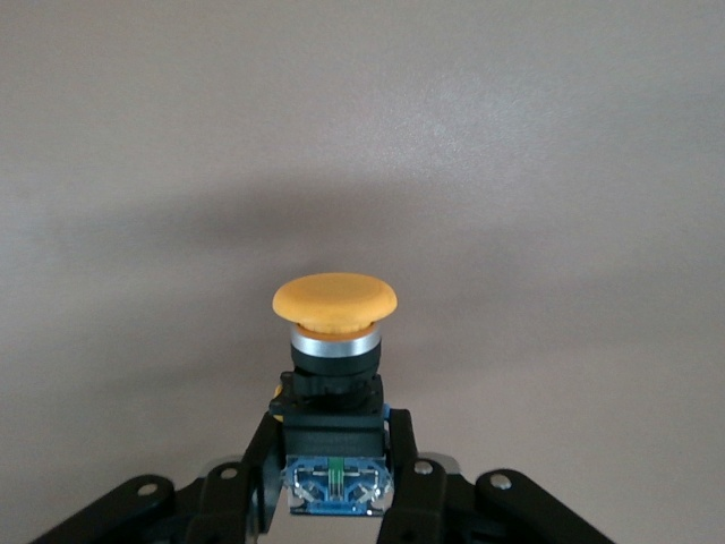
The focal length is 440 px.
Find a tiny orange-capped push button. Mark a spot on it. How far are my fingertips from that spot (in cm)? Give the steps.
Where the fingertips would meet: pixel (336, 433), depth ≈ 16.4 cm
Tiny orange-capped push button: pixel (333, 303), depth ≈ 13.6 cm
Ahead = object depth − fingertip depth = 13.6 − 16.4 = -2.8 cm
Right of the fingertips ≈ 0.1 cm
Down from the fingertips ≈ -5.1 cm
Distance = √(ahead² + right² + down²) = √((-2.8)² + 0.1² + (-5.1)²) = 5.8 cm
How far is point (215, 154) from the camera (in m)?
0.216
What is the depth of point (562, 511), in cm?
9.7
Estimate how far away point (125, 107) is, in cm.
21.2
